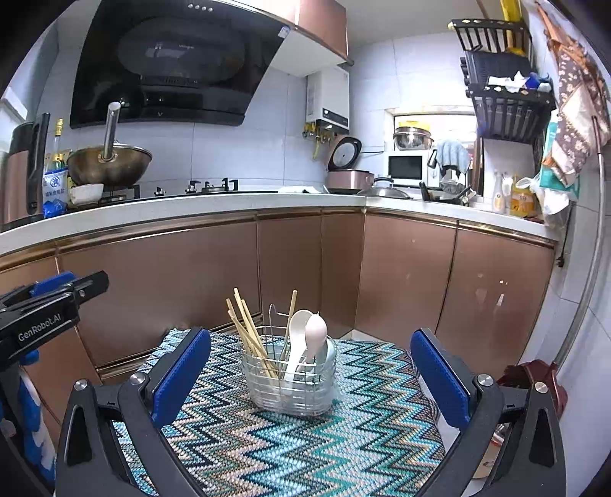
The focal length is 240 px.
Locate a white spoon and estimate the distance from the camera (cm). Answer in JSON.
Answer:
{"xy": [297, 332], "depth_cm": 34.0}

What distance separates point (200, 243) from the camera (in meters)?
0.554

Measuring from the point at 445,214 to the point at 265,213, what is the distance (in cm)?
68.9

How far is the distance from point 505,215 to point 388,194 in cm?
56.9

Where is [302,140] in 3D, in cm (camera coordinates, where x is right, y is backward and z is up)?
(-5.4, -141.6, 78.9)

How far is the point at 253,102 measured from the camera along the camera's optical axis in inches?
43.31

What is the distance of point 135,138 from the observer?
724 millimetres

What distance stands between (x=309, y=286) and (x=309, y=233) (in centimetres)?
20.7

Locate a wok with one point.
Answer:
(109, 164)

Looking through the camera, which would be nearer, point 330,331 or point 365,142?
point 330,331

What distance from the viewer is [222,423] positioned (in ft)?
0.965

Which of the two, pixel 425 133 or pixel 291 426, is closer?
pixel 291 426

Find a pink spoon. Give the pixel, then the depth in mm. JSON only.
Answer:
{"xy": [317, 328], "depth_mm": 309}

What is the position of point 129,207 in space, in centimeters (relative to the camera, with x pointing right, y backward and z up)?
(-39.6, -39.3, 11.5)

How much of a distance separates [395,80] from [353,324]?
5.620ft

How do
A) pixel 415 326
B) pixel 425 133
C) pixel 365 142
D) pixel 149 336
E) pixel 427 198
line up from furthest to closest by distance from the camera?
pixel 365 142
pixel 425 133
pixel 415 326
pixel 427 198
pixel 149 336

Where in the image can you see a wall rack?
(504, 103)

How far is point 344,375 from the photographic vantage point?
0.425 meters

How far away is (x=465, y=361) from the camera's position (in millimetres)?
836

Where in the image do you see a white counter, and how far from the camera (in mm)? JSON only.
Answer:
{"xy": [214, 208], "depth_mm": 553}

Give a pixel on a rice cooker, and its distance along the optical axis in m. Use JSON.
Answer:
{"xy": [347, 172], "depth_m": 1.420}

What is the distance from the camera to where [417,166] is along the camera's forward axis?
4.288 feet

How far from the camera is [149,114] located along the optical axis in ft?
2.248
